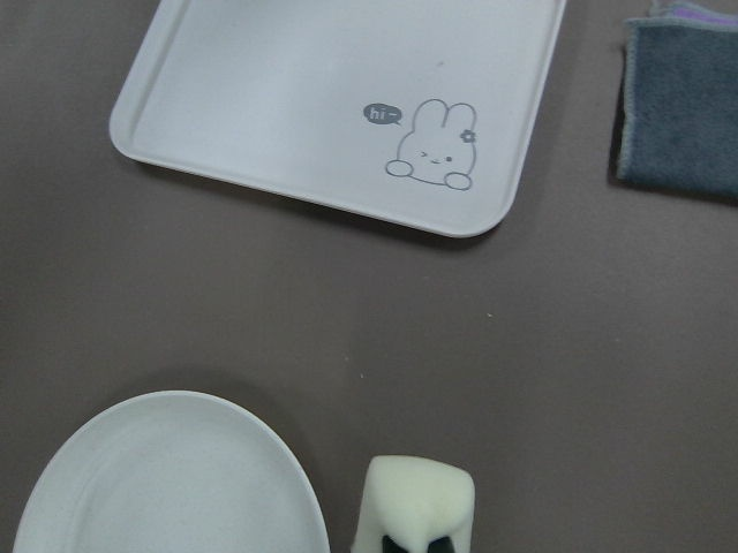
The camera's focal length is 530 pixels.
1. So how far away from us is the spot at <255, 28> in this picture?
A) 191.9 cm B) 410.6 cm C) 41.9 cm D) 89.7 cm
C
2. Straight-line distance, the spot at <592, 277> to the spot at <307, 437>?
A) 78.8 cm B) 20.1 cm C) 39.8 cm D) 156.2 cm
B
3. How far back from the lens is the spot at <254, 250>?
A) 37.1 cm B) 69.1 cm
A
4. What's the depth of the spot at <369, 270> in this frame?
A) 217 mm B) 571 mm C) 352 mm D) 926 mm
C
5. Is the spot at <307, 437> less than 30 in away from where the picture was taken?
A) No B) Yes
B
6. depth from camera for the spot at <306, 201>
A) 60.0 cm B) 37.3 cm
B
